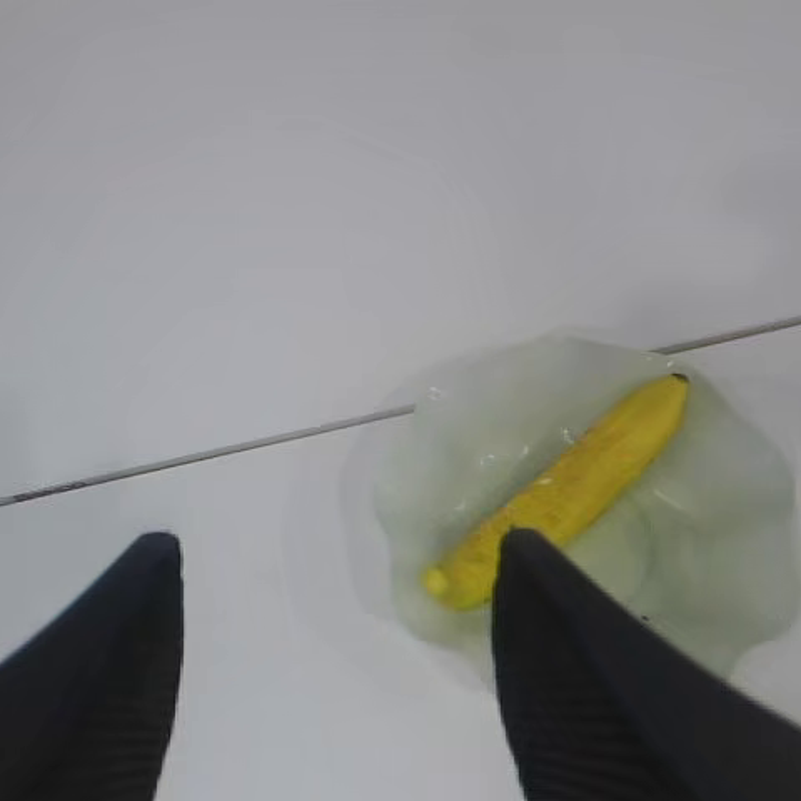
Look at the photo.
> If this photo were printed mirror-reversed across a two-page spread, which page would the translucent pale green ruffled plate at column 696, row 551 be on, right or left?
Left
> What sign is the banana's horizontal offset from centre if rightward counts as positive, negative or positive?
Positive
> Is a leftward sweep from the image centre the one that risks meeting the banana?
No
